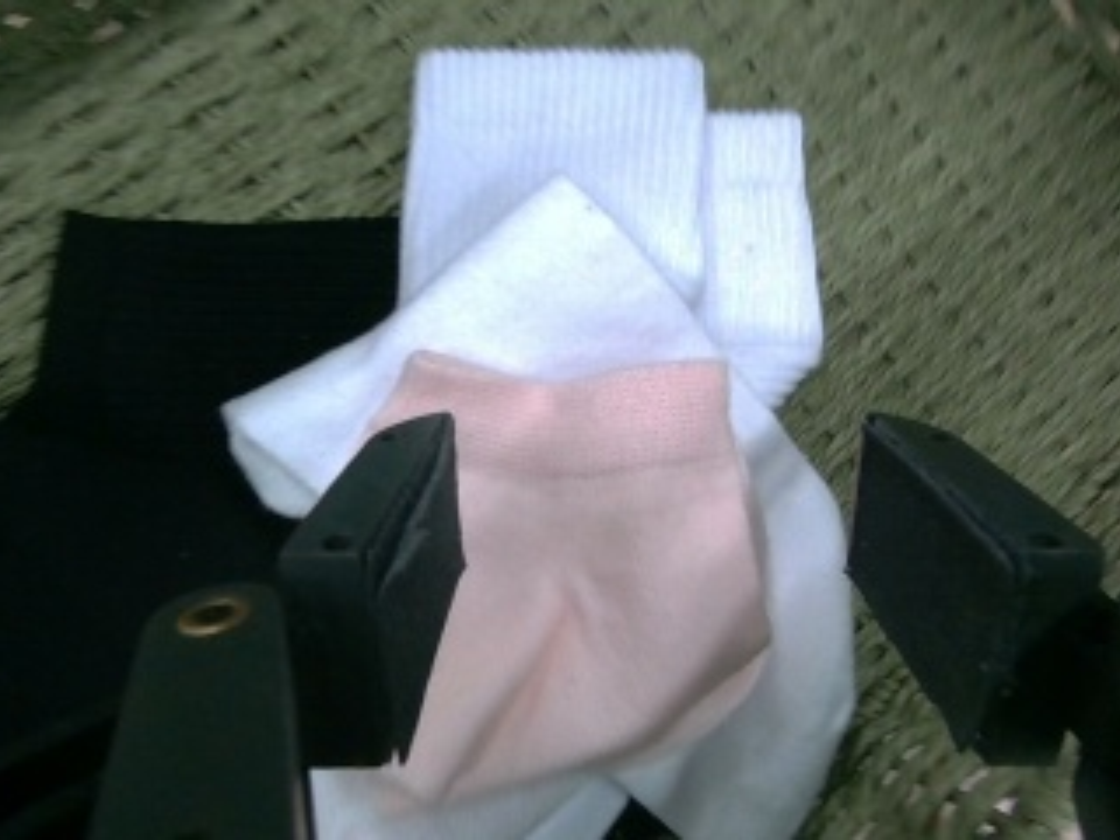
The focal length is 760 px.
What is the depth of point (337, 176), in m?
0.186
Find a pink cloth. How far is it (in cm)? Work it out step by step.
Location: (607, 631)
Edges: (564, 384), (580, 768)
Span in the image = √((580 - 564)² + (768 - 384)²) = 384 px
True span ≈ 7.0 cm
Distance = focal length · true span / span in the image = 760 · 7.0 / 384 = 13.9 cm
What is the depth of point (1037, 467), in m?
0.203
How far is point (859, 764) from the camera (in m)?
0.169
